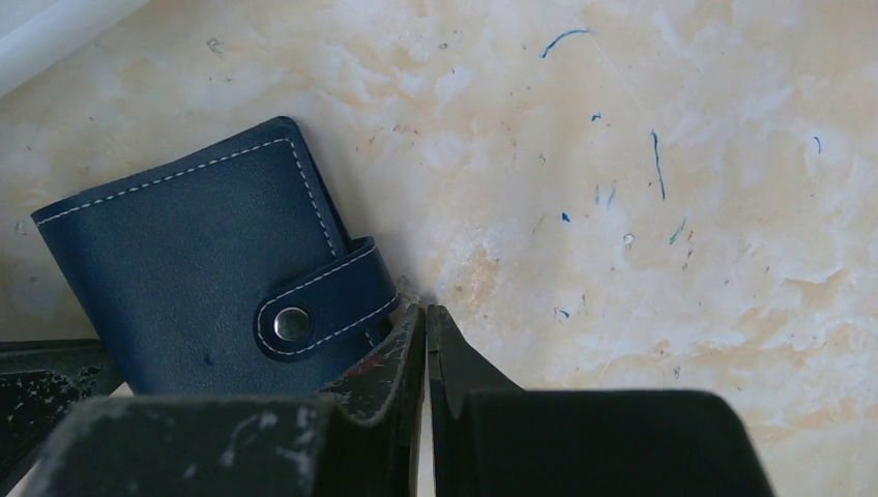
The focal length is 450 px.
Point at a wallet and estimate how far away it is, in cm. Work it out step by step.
Pixel: (239, 300)
Endpoints: (99, 335), (344, 227)
Apparent span = sqrt((344 - 99)**2 + (335 - 227)**2) = 268 px
Actual span ~ 7.4 cm
Depth = focal length * actual span / apparent span = 450 * 7.4 / 268 = 12.4 cm
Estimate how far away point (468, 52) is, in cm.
14.3
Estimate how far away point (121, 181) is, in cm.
11.6
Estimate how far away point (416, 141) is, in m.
0.145
